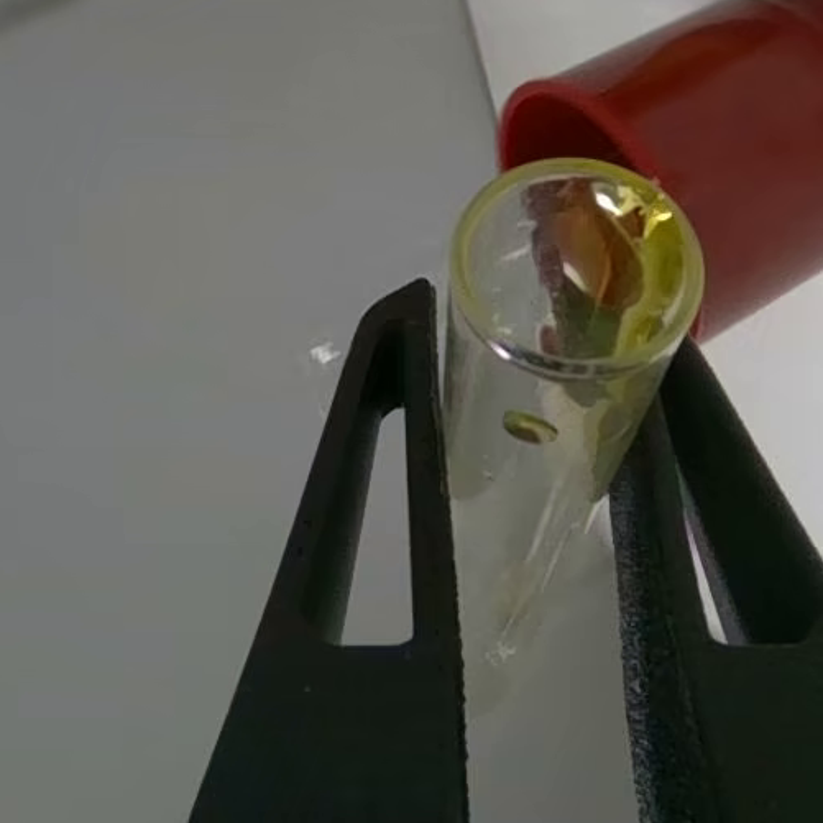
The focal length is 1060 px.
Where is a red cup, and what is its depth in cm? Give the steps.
Location: (763, 105)
Opposite edges: (673, 23), (784, 290)
Span in pixels = √((784 - 673)² + (290 - 23)²) = 289 px
Real span ≈ 7.4 cm
Depth = focal length × real span / span in pixels = 1060 × 7.4 / 289 = 27.1 cm
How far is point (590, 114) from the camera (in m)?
0.25
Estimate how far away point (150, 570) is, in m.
0.51
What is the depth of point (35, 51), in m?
0.39
